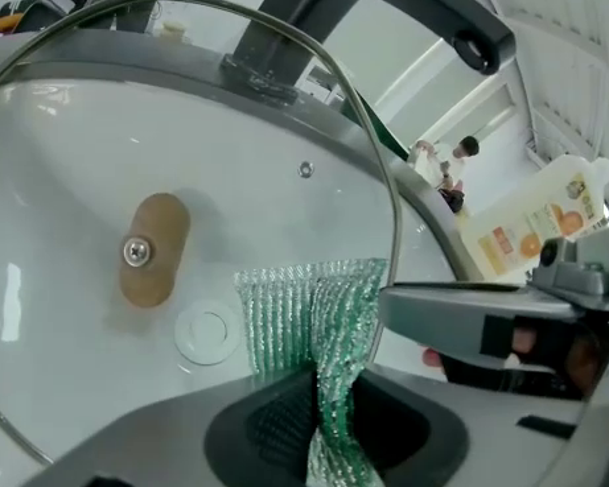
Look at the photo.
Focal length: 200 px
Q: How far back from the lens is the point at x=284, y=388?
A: That's 6.9 centimetres.
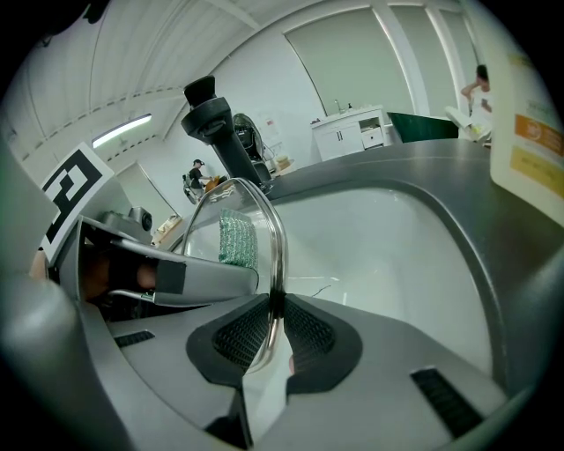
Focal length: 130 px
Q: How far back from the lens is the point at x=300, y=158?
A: That's 232.9 centimetres.
